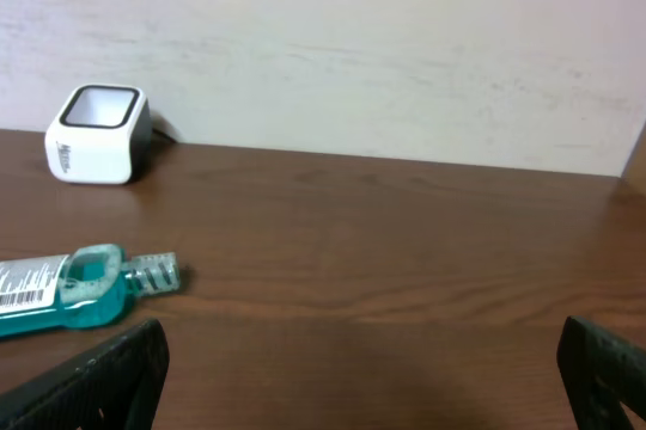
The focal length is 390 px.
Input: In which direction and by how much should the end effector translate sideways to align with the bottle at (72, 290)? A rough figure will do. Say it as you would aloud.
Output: left by twenty centimetres
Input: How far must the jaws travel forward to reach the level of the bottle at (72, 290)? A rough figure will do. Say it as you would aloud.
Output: fourteen centimetres
